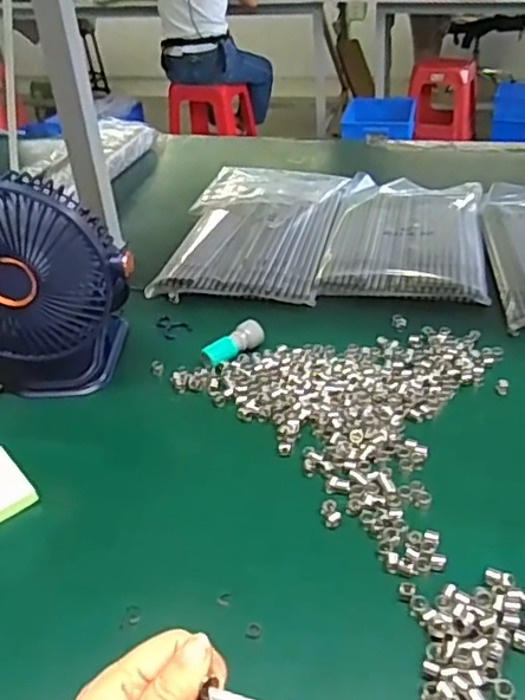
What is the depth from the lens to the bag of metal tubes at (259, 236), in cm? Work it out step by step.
Edges: (144, 294), (373, 181)
Real span parallel to the image plane ≈ 31.6 cm
Apparent span = √((373 − 144)² + (294 − 181)²) = 255 px
Focal length ≈ 670 px
Distance from the camera = focal length × real span ÷ apparent span = 670 × 31.6 ÷ 255 = 83.0 cm
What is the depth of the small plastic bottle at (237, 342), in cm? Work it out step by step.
Edges: (208, 362), (262, 326)
Real span parallel to the image plane ≈ 5.9 cm
Apparent span = √((262 − 208)² + (362 − 326)²) = 65 px
Distance from the camera = focal length × real span ÷ apparent span = 670 × 5.9 ÷ 65 = 60.8 cm
